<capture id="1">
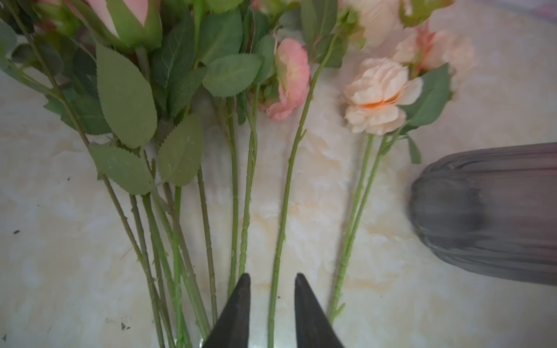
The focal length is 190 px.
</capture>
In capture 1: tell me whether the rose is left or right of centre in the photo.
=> right
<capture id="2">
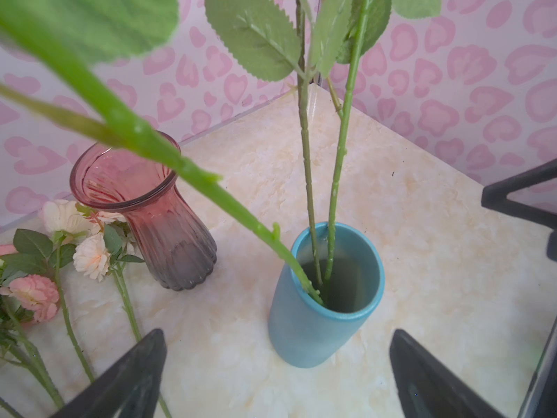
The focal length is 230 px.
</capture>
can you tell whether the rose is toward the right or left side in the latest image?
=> left
